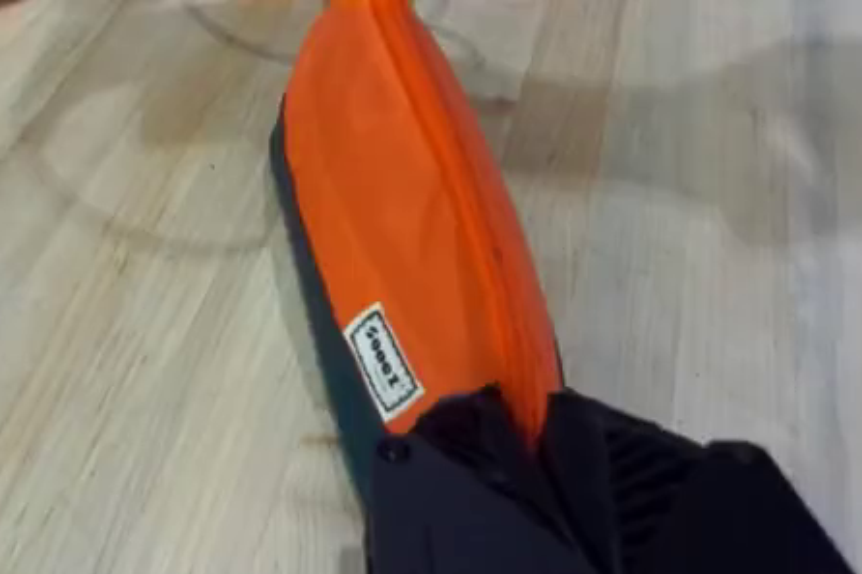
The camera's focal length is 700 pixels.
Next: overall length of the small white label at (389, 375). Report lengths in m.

0.033

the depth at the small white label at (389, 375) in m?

0.221

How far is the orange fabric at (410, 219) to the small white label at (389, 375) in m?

0.049

